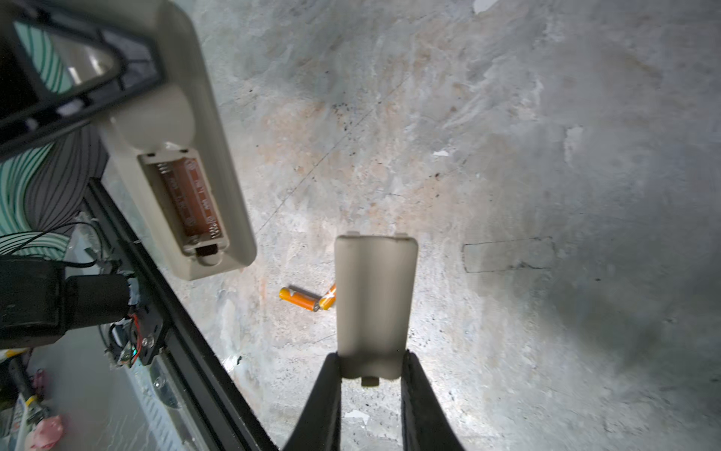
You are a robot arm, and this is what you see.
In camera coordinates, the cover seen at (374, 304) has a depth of 0.080 m.
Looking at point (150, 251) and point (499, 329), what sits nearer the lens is point (499, 329).
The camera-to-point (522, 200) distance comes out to 0.167 m.
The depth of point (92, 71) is 0.098 m.
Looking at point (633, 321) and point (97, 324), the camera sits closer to point (633, 321).
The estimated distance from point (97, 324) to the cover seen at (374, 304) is 0.436 m.
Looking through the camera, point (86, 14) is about 0.087 m away.
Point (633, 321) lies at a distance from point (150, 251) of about 0.523 m.
